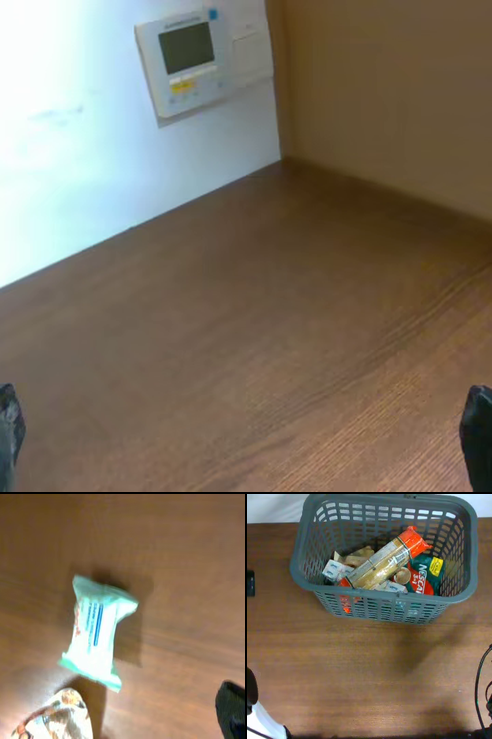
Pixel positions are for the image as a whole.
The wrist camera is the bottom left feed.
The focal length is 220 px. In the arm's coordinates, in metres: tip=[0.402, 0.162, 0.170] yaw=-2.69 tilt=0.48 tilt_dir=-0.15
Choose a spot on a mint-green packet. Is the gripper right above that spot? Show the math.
Mint-green packet: at (96, 633)
Spot straight below the gripper: (170, 619)
Gap right in the picture ~ -0.075 m
Gap up in the picture ~ -0.014 m
Picture right, in the arm's axes = (cos(yaw), sin(yaw)) = (cos(-2.69), sin(-2.69)) = (-0.900, -0.436)
Picture up, in the arm's axes = (-sin(yaw), cos(yaw)) = (0.436, -0.900)
Move = gap right * picture right + gap up * picture up = -0.075 * (-0.900, -0.436) + (-0.014) * (0.436, -0.900) = (0.061, 0.045) m
Target = tip + move = (0.402, 0.162) + (0.061, 0.045) = (0.463, 0.207) m
Length of the move = sqrt(0.061**2 + 0.045**2) = 0.076 m
Lined up (within 0.02 m)? 0.076 >= 0.02, so no
